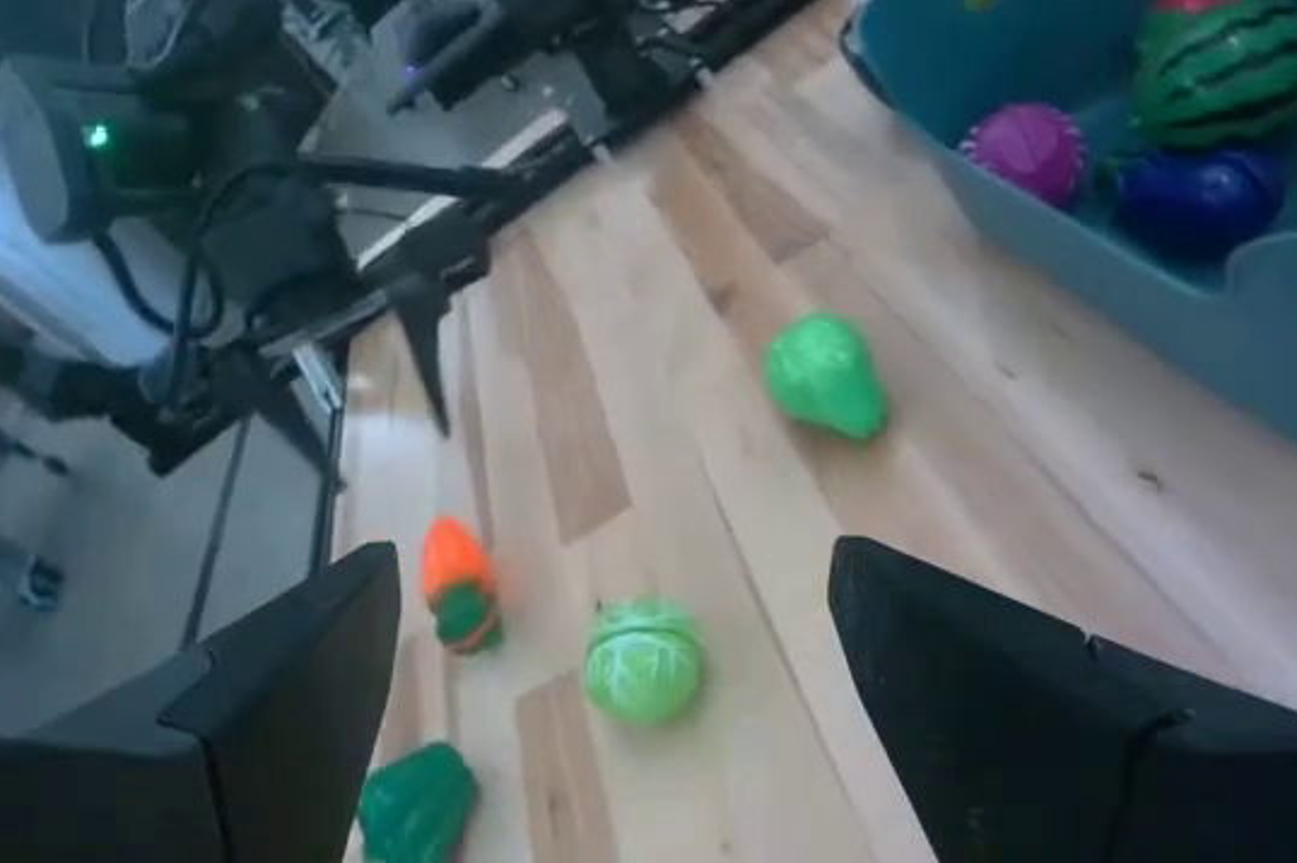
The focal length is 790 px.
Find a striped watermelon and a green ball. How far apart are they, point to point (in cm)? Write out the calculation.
Striped watermelon: pixel (1223, 83), depth ≈ 30.5 cm
Green ball: pixel (644, 668), depth ≈ 30.8 cm
Offset across the image ≈ 32.3 cm
Depth offset = 30.8 - 30.5 = 0.3 cm
Distance = √(offset across the image² + depth offset²) = √(32.3² + 0.3²) = 32.3 cm
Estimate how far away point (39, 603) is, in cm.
307.9
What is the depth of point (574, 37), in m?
0.67
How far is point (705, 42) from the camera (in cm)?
67.8
